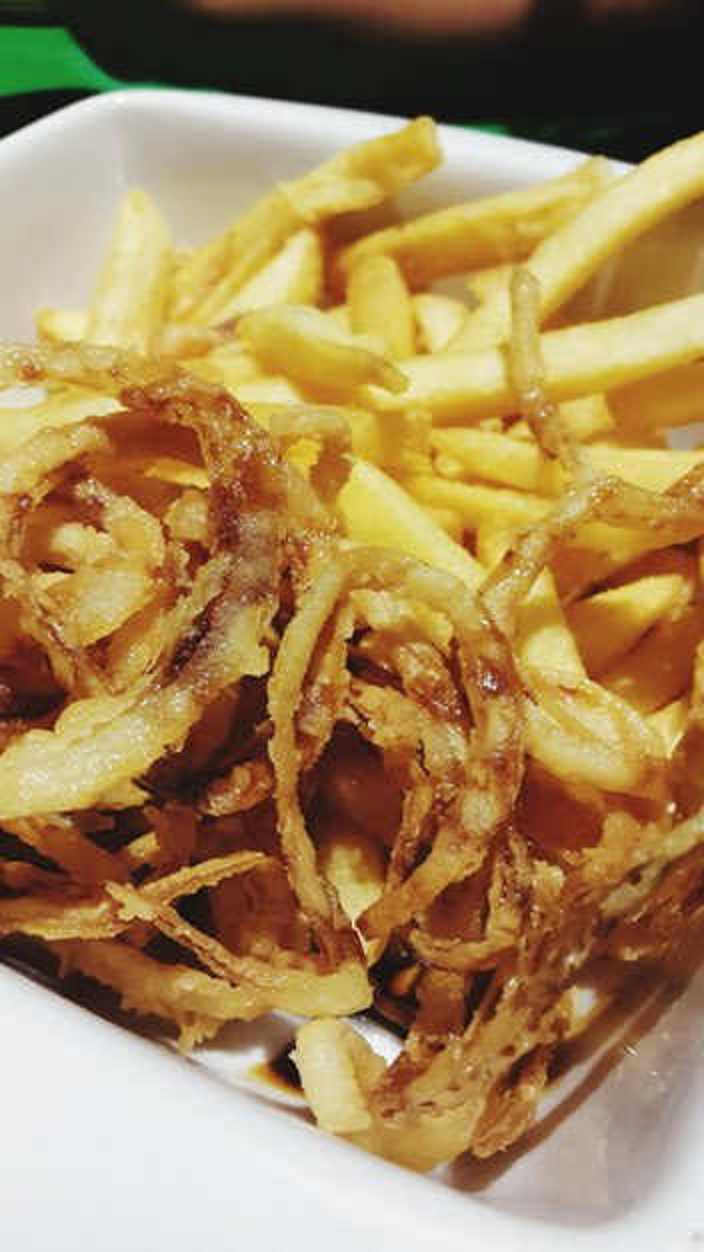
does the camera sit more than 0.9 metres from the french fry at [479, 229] nope
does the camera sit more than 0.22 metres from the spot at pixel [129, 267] yep
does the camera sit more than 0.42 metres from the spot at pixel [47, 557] nope
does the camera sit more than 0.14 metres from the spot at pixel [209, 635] yep
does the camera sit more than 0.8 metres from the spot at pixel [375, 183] nope
